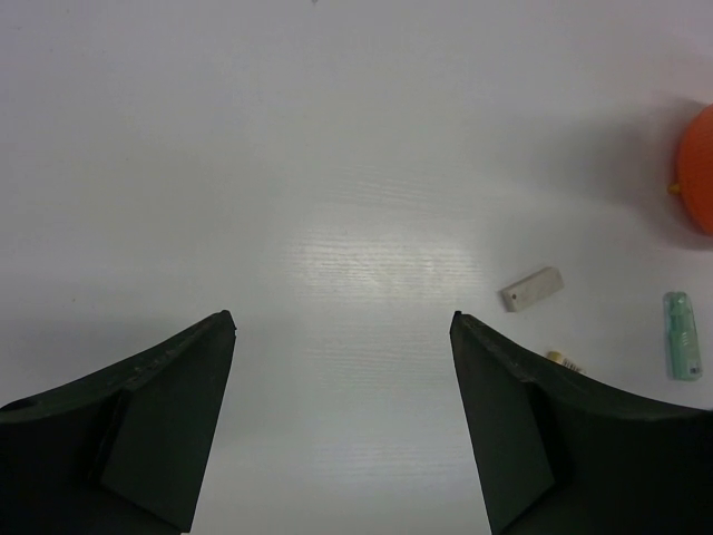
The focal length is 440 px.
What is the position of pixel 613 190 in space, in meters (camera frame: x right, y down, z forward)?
(0.239, -0.074, 0.410)

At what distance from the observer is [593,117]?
408mm

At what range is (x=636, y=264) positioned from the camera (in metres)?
0.414

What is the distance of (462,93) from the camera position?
37.2 cm

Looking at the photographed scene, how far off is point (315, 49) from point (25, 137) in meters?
0.212

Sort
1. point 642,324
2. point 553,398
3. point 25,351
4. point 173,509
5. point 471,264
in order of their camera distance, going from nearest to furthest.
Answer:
point 553,398 → point 173,509 → point 25,351 → point 471,264 → point 642,324

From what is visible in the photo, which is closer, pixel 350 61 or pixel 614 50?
pixel 350 61

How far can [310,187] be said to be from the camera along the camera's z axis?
1.092 ft

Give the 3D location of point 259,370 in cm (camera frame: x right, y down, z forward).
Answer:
(-7.4, 7.4, 31.5)

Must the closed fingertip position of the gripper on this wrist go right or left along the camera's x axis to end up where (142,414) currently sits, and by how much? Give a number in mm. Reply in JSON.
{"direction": "left", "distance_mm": 38}

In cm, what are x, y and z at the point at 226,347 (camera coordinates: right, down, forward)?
(-4.4, 2.6, 14.4)

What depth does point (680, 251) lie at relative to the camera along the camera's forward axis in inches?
16.90

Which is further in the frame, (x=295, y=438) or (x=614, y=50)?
(x=614, y=50)

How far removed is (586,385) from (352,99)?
309 millimetres

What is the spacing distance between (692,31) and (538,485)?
1.834 ft

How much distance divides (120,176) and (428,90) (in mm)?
246

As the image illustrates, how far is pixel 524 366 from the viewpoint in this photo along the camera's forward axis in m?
0.094

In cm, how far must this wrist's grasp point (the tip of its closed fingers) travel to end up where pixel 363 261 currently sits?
19.4

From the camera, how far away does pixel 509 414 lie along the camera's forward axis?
3.69 inches

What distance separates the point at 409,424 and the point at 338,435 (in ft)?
0.190

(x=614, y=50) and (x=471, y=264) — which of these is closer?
(x=471, y=264)

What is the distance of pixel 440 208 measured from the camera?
36.1cm

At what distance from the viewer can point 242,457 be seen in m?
0.309

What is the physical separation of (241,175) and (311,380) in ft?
0.525

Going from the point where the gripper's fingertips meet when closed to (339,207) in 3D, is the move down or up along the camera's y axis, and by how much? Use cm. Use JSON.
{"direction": "up", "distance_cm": 6.5}

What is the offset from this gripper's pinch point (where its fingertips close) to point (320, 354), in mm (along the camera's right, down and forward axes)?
(-24, 46, 179)

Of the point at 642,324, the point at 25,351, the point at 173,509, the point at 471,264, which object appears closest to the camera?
the point at 173,509
